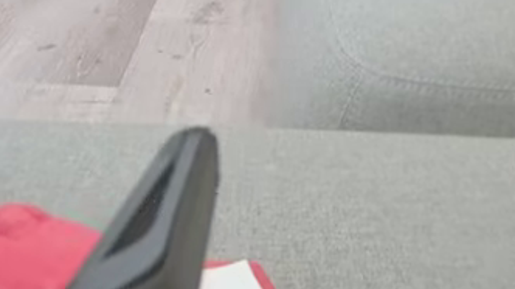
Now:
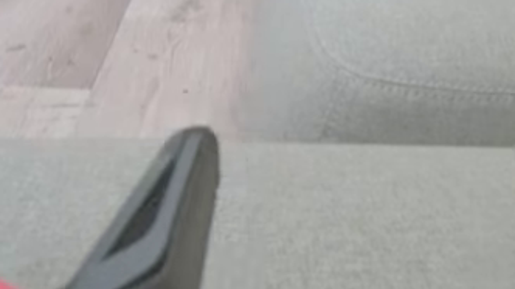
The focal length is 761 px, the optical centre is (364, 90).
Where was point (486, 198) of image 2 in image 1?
[486, 177]
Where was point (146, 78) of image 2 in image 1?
[170, 77]
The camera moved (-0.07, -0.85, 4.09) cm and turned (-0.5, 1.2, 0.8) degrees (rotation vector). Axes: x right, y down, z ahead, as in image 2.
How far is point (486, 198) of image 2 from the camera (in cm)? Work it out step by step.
Same point in image 1: (486, 177)
Lens distortion: small
Corrected for the turn = (486, 177) rotated by (0.5, -1.2, -0.8) degrees = (471, 168)
Disparity in y = 168 - 198 = -30 px
Pixels from centre = 168 - 90 = 78 px
Depth = (focal length × move down - pixels from centre × move ahead) / disparity = (761 × (-0.85) - 78 × 4.09) / (-30) = (-646.85 - 319.02) / (-30) = -965.87 / (-30) = 32.2 cm
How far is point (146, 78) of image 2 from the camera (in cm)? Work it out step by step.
Same point in image 1: (170, 77)
Lens distortion: small
Corrected for the turn = (170, 77) rotated by (0.5, -1.2, -0.8) degrees = (153, 73)
Disparity in x = 153 - 146 = 7 px, too small to triangulate
Depth ≈ 121.1 cm
